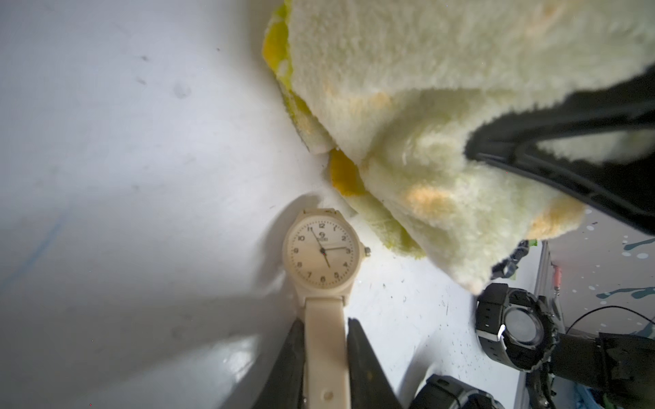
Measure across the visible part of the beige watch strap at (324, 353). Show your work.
Physical span: about 1.4 cm
Edges: (306, 354), (346, 352)
Span in pixels = sqrt((346 - 306)^2 + (354 - 352)^2) = 40 px
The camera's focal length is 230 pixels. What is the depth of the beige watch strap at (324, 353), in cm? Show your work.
Distance = focal length * physical span / span in pixels = 230 * 1.4 / 40 = 8.1 cm
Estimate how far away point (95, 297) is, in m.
0.062
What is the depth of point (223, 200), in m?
0.085
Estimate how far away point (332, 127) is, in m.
0.080
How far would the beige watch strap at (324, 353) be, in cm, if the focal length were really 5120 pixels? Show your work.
Distance = focal length * physical span / span in pixels = 5120 * 1.4 / 40 = 179.2 cm
